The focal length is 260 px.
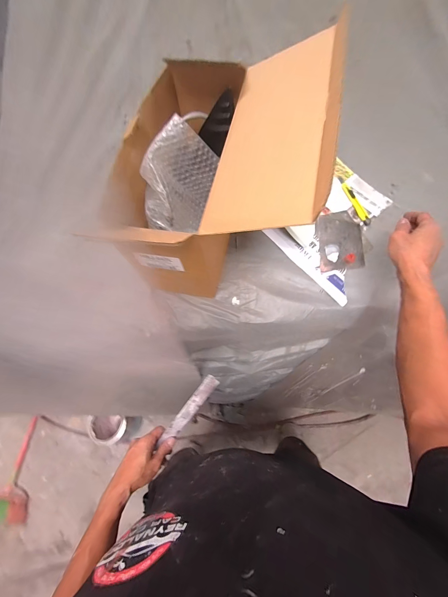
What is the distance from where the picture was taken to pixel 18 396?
54.44 inches

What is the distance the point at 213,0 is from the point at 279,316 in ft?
2.55

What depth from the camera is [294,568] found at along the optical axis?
18.3 cm

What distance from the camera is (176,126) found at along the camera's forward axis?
35.7 centimetres

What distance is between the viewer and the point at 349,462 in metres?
1.21

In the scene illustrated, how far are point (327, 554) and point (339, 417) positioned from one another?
1.25m

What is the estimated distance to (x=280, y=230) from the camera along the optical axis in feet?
1.94

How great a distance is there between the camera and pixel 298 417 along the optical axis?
4.331 ft

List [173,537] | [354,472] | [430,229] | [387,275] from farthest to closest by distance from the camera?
[354,472] > [387,275] > [430,229] > [173,537]

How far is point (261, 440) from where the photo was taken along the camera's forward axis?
1235mm

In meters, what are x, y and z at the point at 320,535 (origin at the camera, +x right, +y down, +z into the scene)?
(0.076, 0.188, 0.203)

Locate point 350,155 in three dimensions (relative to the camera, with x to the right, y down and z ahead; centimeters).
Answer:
(33.1, -37.5, 67.2)

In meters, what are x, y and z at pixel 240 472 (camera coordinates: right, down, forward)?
(0.023, 0.233, 0.342)

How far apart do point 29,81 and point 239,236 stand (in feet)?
2.17

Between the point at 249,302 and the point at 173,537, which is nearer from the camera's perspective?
the point at 173,537

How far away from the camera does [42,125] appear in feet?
2.08

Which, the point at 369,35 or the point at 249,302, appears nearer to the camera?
the point at 249,302

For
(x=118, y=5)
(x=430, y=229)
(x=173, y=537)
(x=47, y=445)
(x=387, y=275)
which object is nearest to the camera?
(x=173, y=537)

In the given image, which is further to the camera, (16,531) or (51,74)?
(16,531)

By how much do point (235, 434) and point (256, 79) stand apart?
1.34 metres

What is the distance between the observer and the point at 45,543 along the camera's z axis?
4.061 ft

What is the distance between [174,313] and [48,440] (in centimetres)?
134.3

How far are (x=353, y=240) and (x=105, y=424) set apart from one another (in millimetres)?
1374
